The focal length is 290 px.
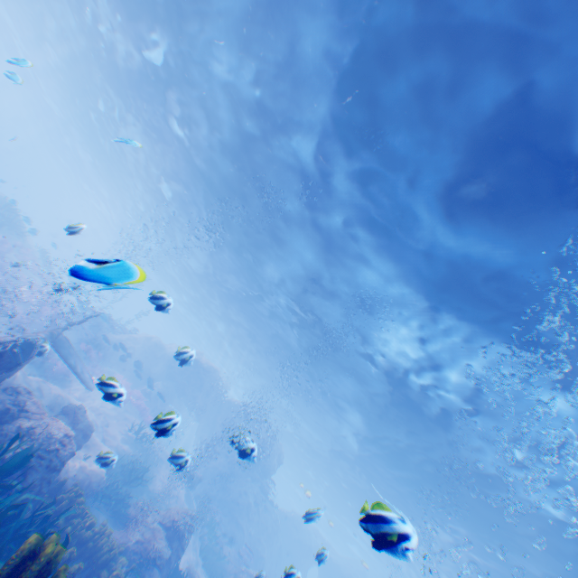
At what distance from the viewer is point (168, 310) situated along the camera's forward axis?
6195 mm

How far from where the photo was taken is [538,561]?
47.0 feet

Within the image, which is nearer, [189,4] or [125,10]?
[189,4]

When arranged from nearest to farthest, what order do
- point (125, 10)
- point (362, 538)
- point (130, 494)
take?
point (130, 494), point (125, 10), point (362, 538)

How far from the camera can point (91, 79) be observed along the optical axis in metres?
23.7

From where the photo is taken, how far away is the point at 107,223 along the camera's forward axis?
52906 mm

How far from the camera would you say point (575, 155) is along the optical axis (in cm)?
637

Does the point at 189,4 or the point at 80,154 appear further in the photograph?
the point at 80,154

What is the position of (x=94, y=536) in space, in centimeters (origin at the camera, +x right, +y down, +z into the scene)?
(-531, 674, 789)

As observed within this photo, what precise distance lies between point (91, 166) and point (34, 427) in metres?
42.7

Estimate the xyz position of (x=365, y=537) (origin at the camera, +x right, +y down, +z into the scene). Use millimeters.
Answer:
(9424, 30725, 35688)

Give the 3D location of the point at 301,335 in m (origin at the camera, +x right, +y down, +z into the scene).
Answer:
(0.85, 3.26, 20.23)

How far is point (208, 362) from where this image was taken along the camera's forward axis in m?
26.3

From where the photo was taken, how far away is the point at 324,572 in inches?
1287

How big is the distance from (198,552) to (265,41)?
2459 cm

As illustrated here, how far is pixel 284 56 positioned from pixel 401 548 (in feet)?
43.2

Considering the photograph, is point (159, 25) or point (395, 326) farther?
point (159, 25)

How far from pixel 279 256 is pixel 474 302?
10.3 metres

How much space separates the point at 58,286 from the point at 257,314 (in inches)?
665

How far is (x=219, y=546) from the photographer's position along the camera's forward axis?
18.7 metres

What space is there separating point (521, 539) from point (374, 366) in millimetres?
10867

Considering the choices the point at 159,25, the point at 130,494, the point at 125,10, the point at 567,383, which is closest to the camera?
the point at 567,383

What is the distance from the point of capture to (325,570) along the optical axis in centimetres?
3250
